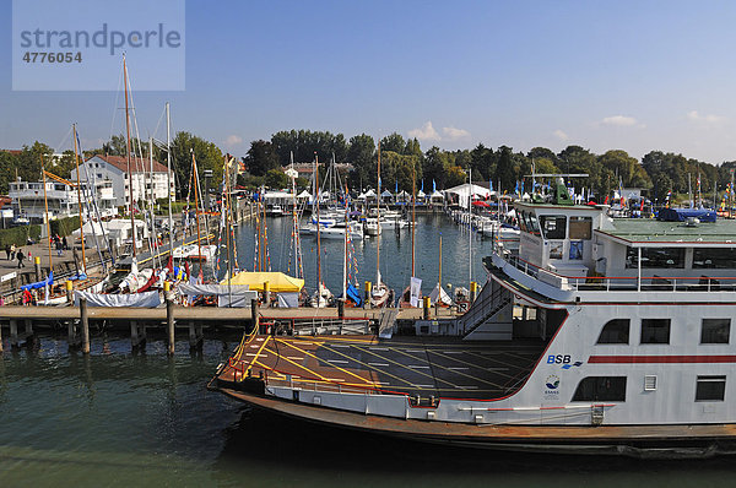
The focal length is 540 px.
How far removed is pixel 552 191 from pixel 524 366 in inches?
299

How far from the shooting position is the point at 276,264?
6456 centimetres

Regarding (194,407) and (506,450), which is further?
(194,407)

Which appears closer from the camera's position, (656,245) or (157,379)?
(656,245)

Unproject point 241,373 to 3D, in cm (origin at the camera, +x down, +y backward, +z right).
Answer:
(495, -2047, -485)

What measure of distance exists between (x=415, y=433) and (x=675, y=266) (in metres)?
11.5

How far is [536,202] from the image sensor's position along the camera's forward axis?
22734 mm

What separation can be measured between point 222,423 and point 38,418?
8.58 metres

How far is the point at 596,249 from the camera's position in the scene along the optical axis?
2086 cm

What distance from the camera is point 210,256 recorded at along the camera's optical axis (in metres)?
63.5

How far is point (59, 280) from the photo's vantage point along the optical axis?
45750 millimetres

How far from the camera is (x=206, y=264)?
208ft

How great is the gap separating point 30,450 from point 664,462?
24590mm

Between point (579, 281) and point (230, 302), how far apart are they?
892 inches

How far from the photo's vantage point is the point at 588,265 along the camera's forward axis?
21.3 m

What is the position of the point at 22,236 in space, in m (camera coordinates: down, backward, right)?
(-0.94, -63.03, -40.64)

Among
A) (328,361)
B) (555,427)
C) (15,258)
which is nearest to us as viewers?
(555,427)

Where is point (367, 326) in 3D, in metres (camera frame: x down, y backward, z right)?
(4.06, -26.23, -0.03)

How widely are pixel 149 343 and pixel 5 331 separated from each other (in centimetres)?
949

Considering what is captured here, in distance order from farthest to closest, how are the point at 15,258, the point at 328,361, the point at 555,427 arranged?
1. the point at 15,258
2. the point at 328,361
3. the point at 555,427

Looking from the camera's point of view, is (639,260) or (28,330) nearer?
(639,260)

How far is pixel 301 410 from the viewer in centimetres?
1881

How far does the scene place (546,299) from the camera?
18922 mm
